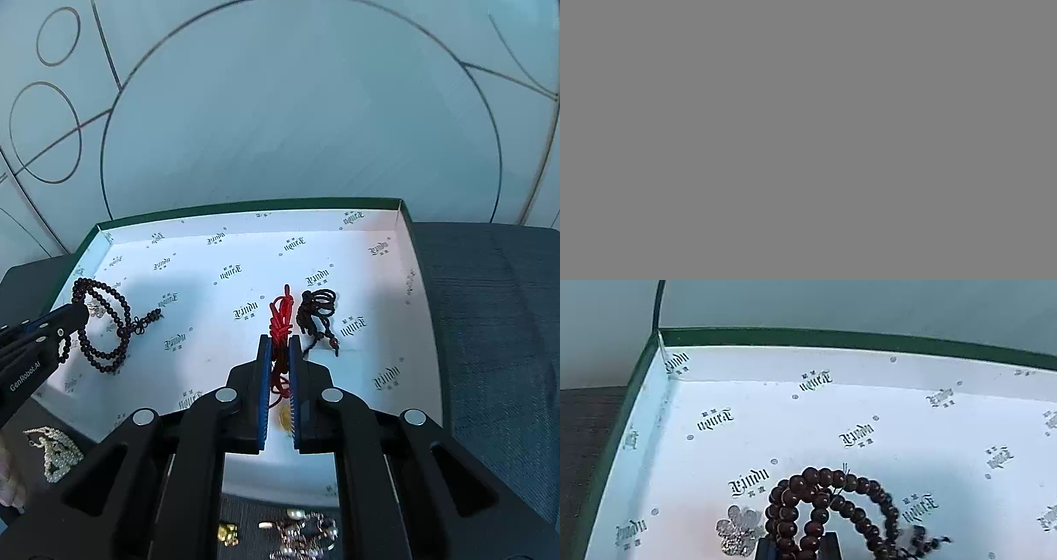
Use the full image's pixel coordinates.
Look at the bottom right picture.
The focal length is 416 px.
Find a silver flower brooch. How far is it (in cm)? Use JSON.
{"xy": [740, 529], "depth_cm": 17.2}
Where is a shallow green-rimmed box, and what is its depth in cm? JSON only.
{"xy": [861, 343], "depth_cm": 21.0}
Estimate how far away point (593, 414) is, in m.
0.213
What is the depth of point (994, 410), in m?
0.223
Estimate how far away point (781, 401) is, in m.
0.220
